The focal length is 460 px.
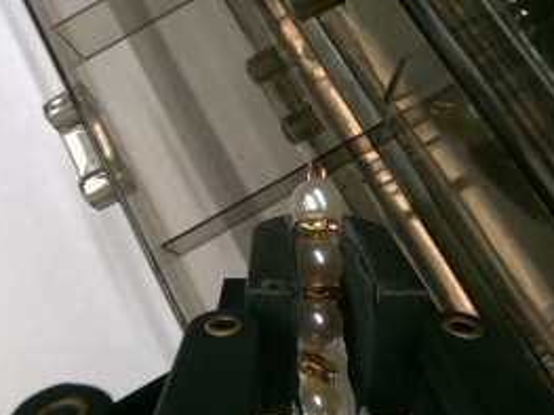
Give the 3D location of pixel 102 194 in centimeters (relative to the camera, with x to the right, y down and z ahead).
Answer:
(-4.6, -0.3, 11.8)

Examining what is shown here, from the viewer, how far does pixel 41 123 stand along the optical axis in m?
0.179

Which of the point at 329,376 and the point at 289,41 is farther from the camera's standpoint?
the point at 289,41

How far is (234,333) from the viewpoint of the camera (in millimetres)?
69

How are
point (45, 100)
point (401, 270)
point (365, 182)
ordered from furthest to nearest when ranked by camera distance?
point (45, 100) > point (365, 182) > point (401, 270)

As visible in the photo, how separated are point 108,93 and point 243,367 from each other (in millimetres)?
150

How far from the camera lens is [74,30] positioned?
186mm

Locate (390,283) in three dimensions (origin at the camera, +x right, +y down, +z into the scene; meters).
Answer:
(0.018, 0.012, 0.073)

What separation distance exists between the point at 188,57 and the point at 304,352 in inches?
5.24

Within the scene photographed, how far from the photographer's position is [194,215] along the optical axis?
0.167 m

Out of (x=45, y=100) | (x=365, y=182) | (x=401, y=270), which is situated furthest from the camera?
(x=45, y=100)

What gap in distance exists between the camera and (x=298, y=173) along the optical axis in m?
0.168

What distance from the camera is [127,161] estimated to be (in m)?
0.173

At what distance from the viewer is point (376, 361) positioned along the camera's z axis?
7.3 centimetres

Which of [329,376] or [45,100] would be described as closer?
[329,376]

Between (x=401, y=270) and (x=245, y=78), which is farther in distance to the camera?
(x=245, y=78)

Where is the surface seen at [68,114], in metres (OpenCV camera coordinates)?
(-0.056, -0.025, 0.121)

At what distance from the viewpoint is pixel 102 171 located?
11.8 centimetres

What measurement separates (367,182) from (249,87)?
58 mm

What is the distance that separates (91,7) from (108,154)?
107 mm

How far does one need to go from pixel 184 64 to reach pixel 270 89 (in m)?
0.038

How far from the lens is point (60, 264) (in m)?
0.166

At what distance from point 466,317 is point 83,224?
0.141 metres
